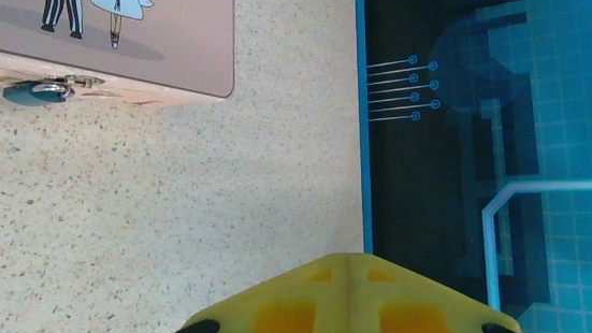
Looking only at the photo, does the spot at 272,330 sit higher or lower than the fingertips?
In the photo, the spot at 272,330 appears lower than the fingertips.
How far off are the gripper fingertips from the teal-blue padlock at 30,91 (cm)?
25.8 cm, roughly.
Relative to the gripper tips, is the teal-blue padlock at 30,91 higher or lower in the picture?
In the picture, the teal-blue padlock at 30,91 appears higher than the gripper tips.
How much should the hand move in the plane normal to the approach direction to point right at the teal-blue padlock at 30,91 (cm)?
The gripper should go 19.7 cm left and 2.6 cm down.
